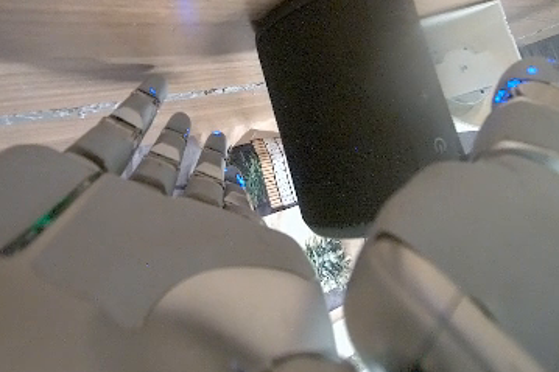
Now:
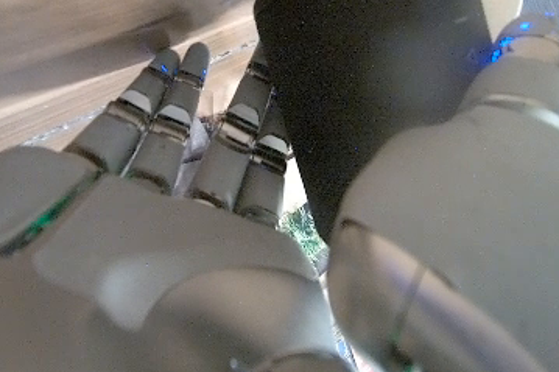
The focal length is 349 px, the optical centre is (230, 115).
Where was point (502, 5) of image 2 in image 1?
hidden
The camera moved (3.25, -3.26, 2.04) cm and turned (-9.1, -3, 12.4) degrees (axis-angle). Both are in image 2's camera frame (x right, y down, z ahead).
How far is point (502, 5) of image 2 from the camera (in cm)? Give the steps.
Same point in image 1: hidden, so can't triangulate
Depth ≈ 22.4 cm
